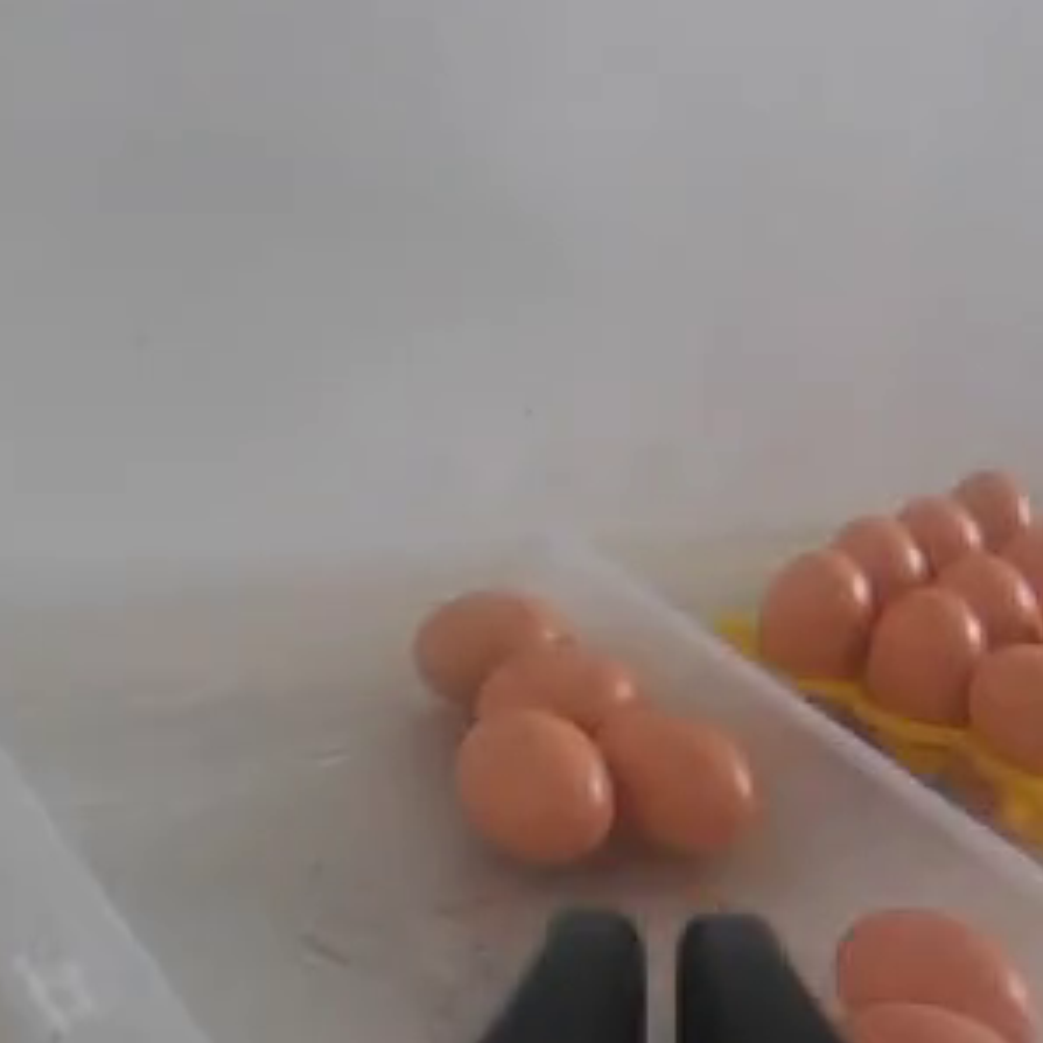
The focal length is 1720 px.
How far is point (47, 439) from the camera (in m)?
0.620
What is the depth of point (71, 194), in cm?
58.2
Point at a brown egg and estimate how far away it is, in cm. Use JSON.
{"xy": [533, 785], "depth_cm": 51.3}
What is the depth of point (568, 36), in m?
0.622
